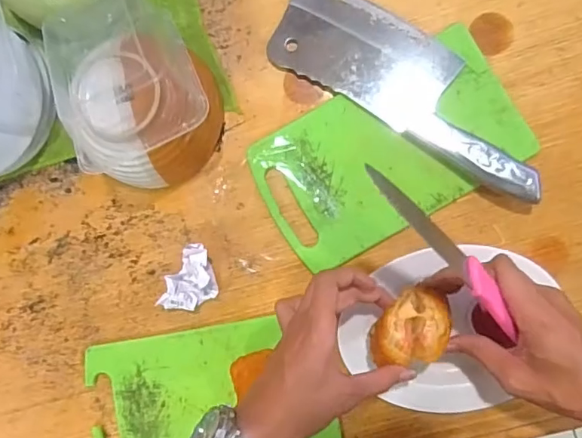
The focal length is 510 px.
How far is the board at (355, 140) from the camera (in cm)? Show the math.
Edges: (274, 222), (502, 85)
Physical span ≈ 24.3 cm
Span in the image = √((502 - 274)² + (222 - 85)²) = 266 px
Depth = focal length × physical span / span in the image = 510 × 24.3 / 266 = 46.6 cm
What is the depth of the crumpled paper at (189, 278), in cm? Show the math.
Edges: (189, 244), (189, 311)
Physical span ≈ 6.3 cm
Span in the image = 311 - 244 = 67 px
Depth = focal length × physical span / span in the image = 510 × 6.3 / 67 = 48.0 cm
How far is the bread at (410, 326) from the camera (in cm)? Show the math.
Edges: (371, 327), (451, 327)
Physical span ≈ 6.4 cm
Span in the image = 451 - 371 = 80 px
Depth = focal length × physical span / span in the image = 510 × 6.4 / 80 = 40.8 cm
